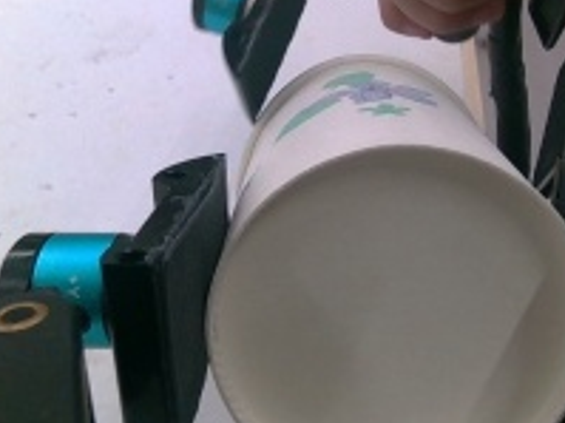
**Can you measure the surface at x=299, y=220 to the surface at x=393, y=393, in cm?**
Around 2.8 centimeters.

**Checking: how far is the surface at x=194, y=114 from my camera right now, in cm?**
Around 32.9 centimeters.

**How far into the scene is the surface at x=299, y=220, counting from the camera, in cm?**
Around 8.1 centimeters.

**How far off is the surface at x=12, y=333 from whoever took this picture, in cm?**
Around 6.8 centimeters.

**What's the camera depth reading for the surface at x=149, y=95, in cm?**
Around 33.8 centimeters.

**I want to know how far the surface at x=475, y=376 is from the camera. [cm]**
Around 8.4 centimeters.

